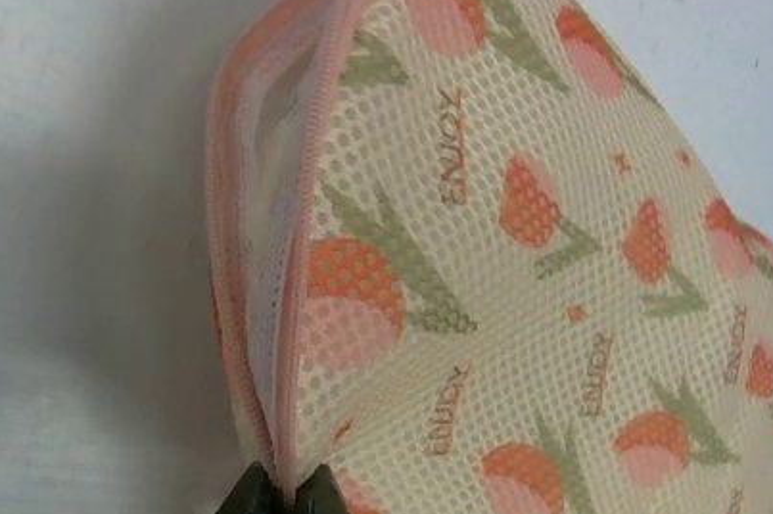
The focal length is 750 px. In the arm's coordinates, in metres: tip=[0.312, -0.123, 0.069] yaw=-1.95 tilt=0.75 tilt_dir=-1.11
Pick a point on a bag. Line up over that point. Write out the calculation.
Bag: pixel (497, 305)
Spot straight below the gripper: (187, 382)
Offset right in the image ≈ 0.054 m
Offset up in the image ≈ 0.027 m
Image right, in the arm's axes = (cos(yaw), sin(yaw)) = (cos(-1.95), sin(-1.95)) = (-0.370, -0.929)
Image up, in the arm's axes = (-sin(yaw), cos(yaw)) = (0.929, -0.370)
Move = offset right × image right + offset up × image up = 0.054 × (-0.370, -0.929) + 0.027 × (0.929, -0.370) = (0.005, -0.060) m
New position = tip + move = (0.312, -0.123) + (0.005, -0.060) = (0.317, -0.183) m
Length of the move = √(0.005² + (-0.060)²) = 0.060 m
Lined up already (within 0.02 m)? 0.060 ≥ 0.02, so no
